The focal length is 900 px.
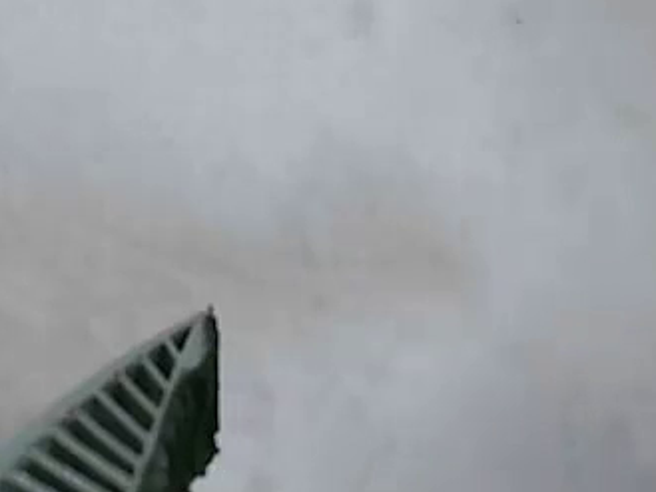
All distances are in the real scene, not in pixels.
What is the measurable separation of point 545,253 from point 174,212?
0.225 feet

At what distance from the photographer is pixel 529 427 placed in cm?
16.5

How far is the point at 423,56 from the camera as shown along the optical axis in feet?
0.556

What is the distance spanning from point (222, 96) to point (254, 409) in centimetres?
5.8

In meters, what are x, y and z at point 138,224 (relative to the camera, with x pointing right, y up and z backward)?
(-0.036, 0.004, -0.167)

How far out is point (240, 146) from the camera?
16.8 cm

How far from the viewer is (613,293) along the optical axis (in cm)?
16.7

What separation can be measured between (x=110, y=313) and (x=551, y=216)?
0.272ft

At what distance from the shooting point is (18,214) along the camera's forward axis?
0.167m

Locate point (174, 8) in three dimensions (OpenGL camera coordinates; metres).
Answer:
(-0.030, 0.046, -0.170)

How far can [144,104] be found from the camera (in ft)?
0.553

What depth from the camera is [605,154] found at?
0.168 metres

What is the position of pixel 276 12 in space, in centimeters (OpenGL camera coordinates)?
(-1.0, 4.5, -17.0)

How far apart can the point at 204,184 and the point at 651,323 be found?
0.276 feet

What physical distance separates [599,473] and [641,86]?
2.75 inches

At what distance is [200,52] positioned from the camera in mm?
169

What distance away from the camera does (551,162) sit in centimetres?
16.8

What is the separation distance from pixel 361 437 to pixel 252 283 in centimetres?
3.4
